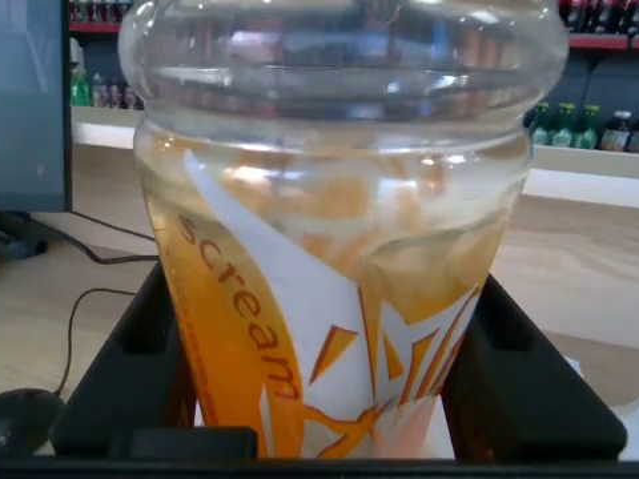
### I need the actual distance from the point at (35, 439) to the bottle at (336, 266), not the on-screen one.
11.3 inches.

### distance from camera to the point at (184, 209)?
2.6 inches.

